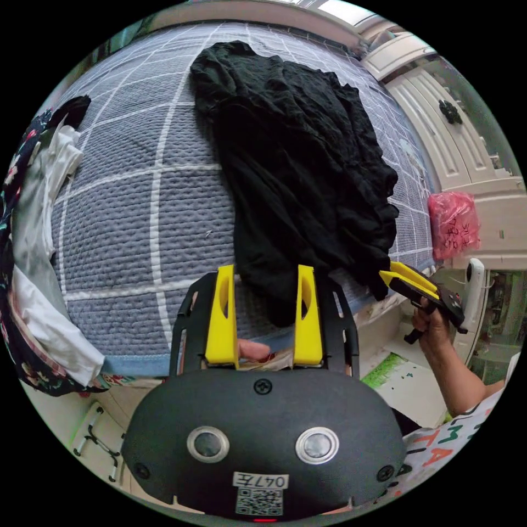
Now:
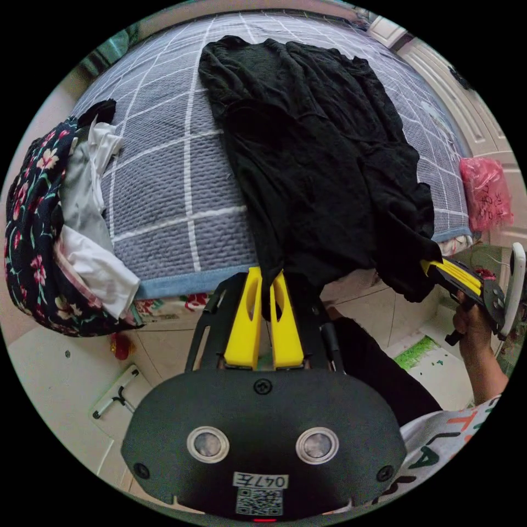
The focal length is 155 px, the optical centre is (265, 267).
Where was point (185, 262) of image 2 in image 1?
[157, 341]
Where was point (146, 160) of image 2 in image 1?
[103, 193]
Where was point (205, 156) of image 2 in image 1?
[179, 199]
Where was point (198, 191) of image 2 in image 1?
[169, 251]
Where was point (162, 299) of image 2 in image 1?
[133, 376]
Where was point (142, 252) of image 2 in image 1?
[101, 322]
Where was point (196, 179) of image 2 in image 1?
[165, 233]
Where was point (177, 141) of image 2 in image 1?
[145, 171]
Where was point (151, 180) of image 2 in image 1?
[107, 226]
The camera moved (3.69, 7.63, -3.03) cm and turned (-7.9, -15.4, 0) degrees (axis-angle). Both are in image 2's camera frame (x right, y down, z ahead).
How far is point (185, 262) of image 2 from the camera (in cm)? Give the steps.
Same point in image 1: (157, 341)
Lens distortion: too large to triangulate
Depth ~ 22.2 cm
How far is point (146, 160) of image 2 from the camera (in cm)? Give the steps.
Same point in image 1: (103, 193)
Lens distortion: too large to triangulate
Depth ~ 18.8 cm
